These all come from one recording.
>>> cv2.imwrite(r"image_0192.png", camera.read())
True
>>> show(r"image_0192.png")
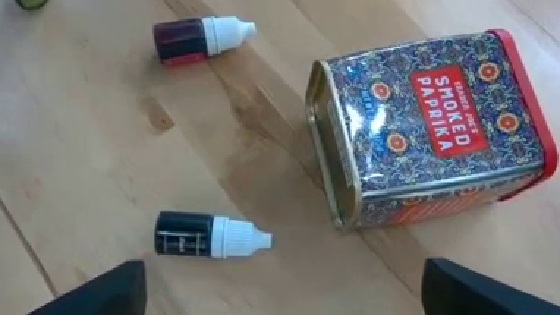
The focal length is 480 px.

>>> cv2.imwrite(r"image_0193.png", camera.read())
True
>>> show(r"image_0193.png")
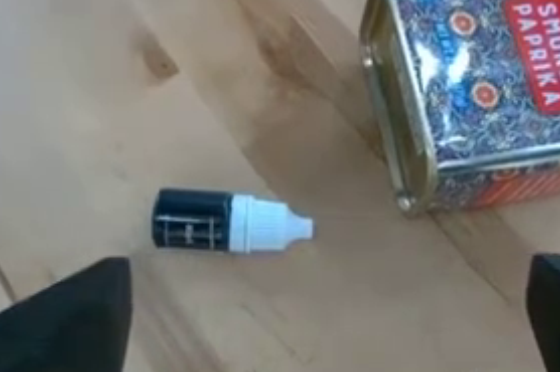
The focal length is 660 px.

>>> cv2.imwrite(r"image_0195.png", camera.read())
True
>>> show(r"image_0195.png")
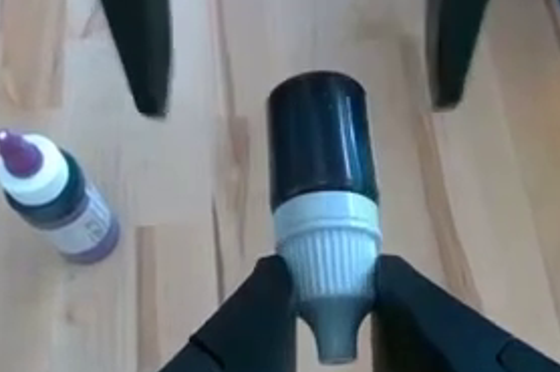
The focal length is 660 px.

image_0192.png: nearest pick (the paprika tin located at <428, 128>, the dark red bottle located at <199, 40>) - The paprika tin
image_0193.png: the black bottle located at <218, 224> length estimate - 5.0 centimeters
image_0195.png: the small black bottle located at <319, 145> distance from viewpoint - 11.0 centimeters
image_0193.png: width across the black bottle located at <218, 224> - 1.8 centimeters
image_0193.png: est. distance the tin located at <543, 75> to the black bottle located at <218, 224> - 10.2 centimeters
